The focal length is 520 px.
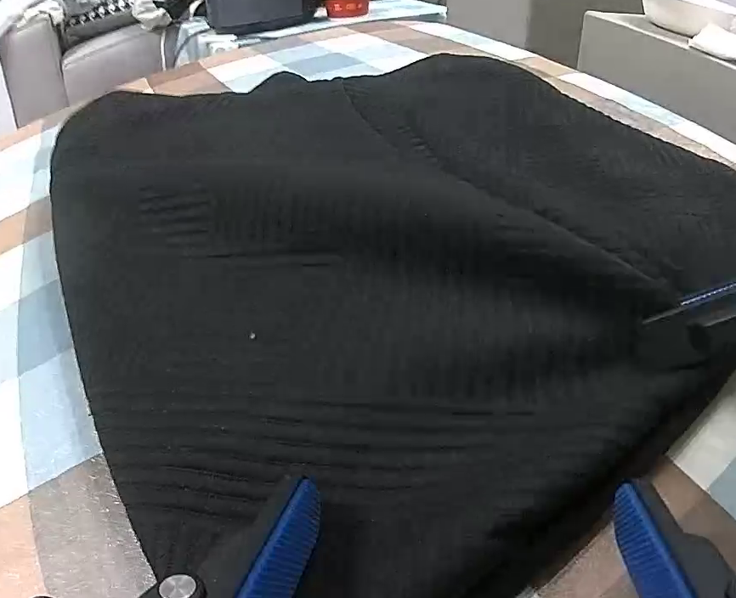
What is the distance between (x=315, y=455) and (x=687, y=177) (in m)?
0.255

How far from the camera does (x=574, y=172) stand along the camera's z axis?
0.272m

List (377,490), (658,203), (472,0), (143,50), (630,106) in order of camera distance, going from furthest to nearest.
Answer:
(143,50)
(472,0)
(630,106)
(658,203)
(377,490)

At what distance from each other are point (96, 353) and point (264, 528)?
0.139 metres

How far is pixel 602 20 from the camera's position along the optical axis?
54.9cm

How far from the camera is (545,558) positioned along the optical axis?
0.454 feet

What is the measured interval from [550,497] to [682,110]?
52.7 centimetres

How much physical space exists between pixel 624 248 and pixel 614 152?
0.335ft

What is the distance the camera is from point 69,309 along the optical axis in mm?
220

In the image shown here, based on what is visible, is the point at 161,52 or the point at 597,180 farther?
the point at 161,52

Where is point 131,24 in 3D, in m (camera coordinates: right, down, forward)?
(-0.962, -1.072, 1.692)

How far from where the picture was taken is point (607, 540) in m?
0.141

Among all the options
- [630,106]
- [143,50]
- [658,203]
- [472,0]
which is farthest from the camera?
[143,50]

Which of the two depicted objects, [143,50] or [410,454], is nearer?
[410,454]

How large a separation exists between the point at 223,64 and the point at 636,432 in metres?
0.636

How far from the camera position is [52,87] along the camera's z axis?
1527 millimetres

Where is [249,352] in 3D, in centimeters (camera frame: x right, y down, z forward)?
(-4.5, 1.9, 19.2)

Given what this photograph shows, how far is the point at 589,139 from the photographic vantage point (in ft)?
0.976

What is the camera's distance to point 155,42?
5.417 feet

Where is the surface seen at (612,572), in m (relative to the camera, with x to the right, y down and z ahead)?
(0.073, 0.084, 0.133)

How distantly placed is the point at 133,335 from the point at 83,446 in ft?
0.161

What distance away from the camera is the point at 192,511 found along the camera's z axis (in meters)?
0.143

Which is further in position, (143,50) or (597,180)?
(143,50)
